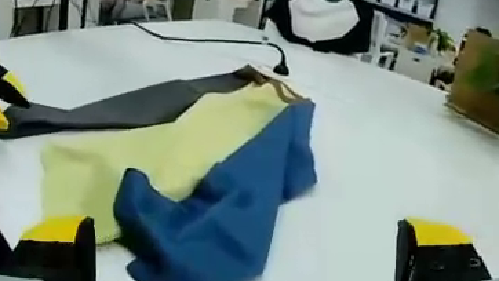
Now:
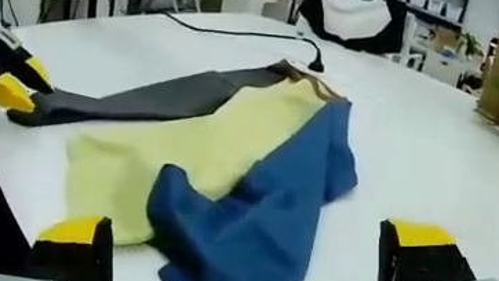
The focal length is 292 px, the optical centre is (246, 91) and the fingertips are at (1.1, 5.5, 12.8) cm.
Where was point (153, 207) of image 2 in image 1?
[119, 208]
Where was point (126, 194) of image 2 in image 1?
[94, 198]
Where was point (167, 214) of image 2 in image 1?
[131, 215]
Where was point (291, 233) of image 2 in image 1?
[249, 230]
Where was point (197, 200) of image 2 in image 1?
[159, 201]
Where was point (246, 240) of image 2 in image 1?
[205, 237]
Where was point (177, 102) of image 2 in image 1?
[143, 111]
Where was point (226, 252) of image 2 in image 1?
[187, 249]
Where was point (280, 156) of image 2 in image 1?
[239, 158]
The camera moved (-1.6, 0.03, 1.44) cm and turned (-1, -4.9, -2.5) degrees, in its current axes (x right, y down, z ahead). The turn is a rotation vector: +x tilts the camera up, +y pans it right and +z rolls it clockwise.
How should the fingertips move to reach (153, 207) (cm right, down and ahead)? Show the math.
Match in image 1: (119, 208)
Lens distortion: too large to triangulate
Depth ≈ 16.3 cm
Right of the camera ≈ -5.7 cm
Down from the camera ≈ 7.1 cm
Offset = (right, down, depth) − fingertips = (-5.7, 7.1, 16.3) − (1.1, 5.5, 12.8) = (-6.8, 1.6, 3.5) cm
If I closed now, would that point be between the fingertips? no
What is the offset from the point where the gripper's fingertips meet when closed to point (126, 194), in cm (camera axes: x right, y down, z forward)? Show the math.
Match in image 1: (94, 198)
Lens distortion: too large to triangulate
Depth ≈ 18.1 cm
Right of the camera ≈ -8.4 cm
Down from the camera ≈ 7.2 cm
Offset = (right, down, depth) − fingertips = (-8.4, 7.2, 18.1) − (1.1, 5.5, 12.8) = (-9.5, 1.7, 5.3) cm
If I closed now, would that point be between the fingertips? no
